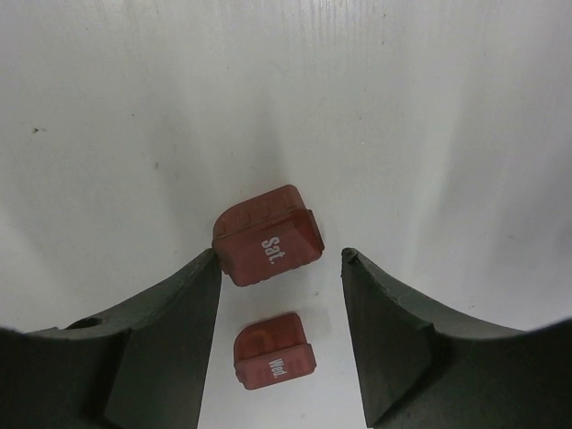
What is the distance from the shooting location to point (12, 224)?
137 mm

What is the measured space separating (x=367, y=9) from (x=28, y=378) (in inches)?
5.08

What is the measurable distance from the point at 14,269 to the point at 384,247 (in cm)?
16.5

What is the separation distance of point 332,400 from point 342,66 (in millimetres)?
221

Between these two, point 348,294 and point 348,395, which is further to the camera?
point 348,395

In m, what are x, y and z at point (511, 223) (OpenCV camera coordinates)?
(0.117, 0.005, 0.185)

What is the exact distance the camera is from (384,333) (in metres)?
0.090

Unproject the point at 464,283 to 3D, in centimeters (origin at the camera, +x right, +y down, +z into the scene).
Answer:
(10.3, 4.0, 20.4)

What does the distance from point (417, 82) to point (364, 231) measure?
0.226 ft

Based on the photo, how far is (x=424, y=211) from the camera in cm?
17.0

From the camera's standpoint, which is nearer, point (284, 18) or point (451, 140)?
point (284, 18)

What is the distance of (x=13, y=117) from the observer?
11.7cm

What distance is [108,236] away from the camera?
147 millimetres

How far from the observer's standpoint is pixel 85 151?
127mm

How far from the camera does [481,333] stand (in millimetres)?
63

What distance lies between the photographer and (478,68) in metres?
0.136

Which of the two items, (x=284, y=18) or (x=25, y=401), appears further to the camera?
(x=284, y=18)
